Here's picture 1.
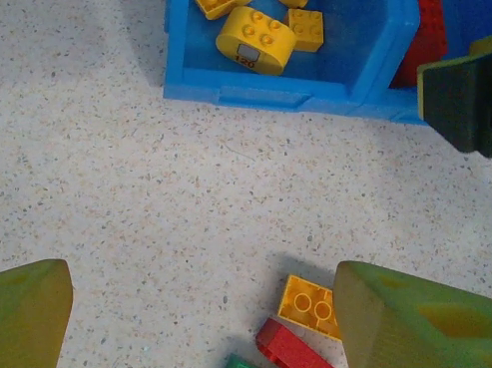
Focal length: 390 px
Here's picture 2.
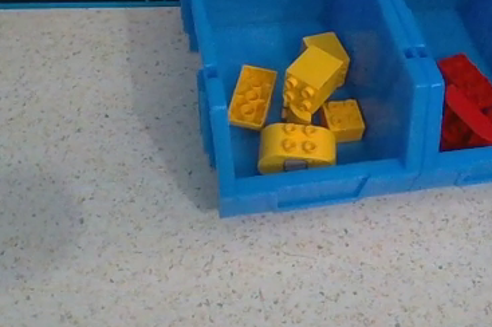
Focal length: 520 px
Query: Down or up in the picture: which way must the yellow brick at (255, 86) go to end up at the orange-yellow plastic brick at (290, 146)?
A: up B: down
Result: B
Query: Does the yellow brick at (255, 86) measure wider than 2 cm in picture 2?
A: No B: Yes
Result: B
